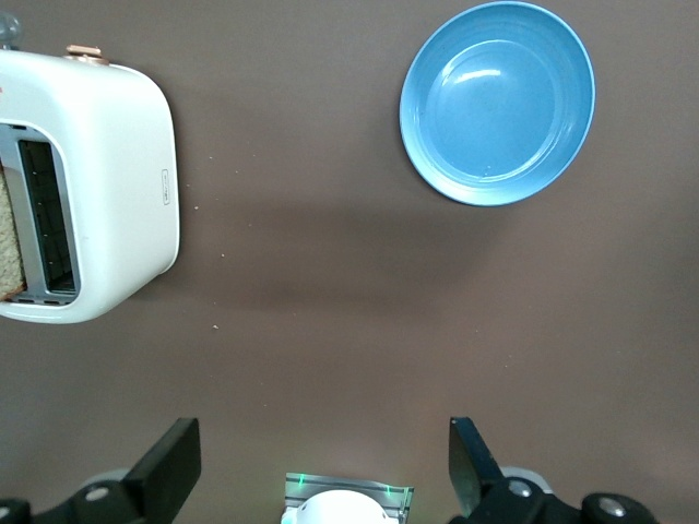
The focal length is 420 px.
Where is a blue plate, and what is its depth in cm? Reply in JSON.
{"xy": [498, 102], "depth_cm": 44.9}
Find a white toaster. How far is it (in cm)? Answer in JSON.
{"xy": [110, 164], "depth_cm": 35.0}
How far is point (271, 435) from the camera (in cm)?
61.6
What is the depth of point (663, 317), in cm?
53.7
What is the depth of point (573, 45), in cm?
41.3
